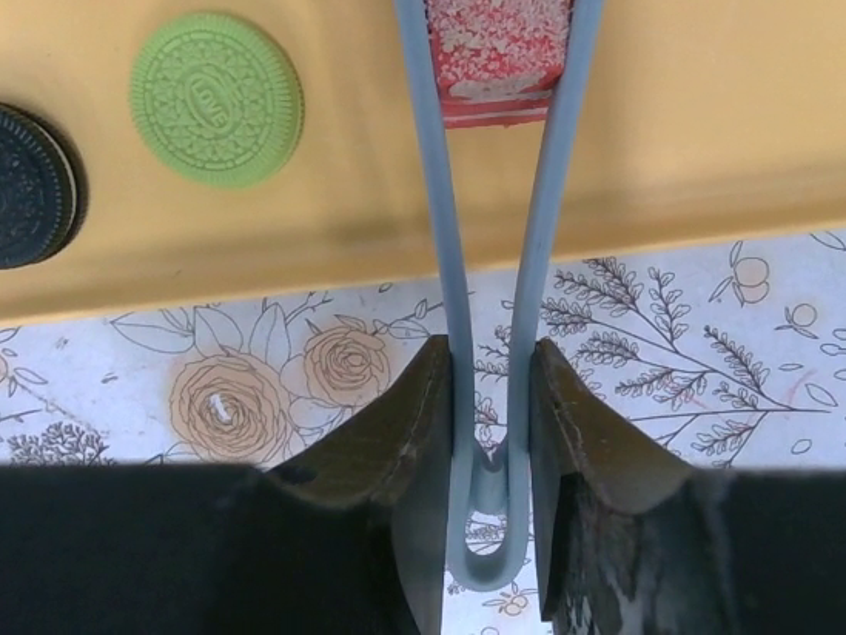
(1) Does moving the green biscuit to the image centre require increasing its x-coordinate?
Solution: yes
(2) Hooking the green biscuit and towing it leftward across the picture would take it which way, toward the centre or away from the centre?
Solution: away from the centre
